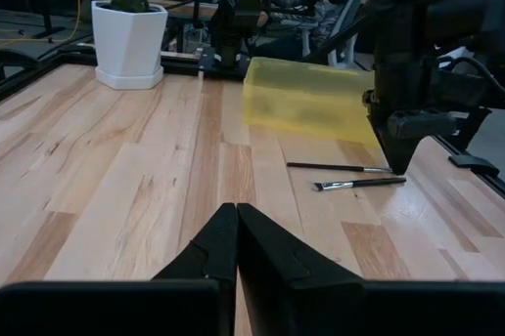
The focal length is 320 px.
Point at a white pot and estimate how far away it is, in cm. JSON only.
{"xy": [126, 31], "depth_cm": 53.9}
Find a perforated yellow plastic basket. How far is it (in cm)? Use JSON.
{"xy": [302, 96], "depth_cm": 49.1}
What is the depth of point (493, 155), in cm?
234.1
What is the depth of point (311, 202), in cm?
35.9
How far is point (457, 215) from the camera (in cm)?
36.2
